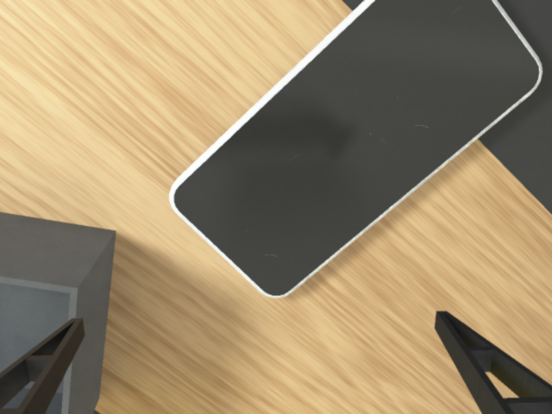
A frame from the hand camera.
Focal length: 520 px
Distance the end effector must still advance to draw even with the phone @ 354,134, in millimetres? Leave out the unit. 93
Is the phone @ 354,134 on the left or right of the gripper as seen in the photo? right
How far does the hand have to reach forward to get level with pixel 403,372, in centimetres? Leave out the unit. 10.1
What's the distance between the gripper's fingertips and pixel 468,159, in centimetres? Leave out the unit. 13.8
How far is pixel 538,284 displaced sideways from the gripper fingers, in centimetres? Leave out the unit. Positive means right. +13.3
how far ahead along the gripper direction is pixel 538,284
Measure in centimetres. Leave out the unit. 10.1
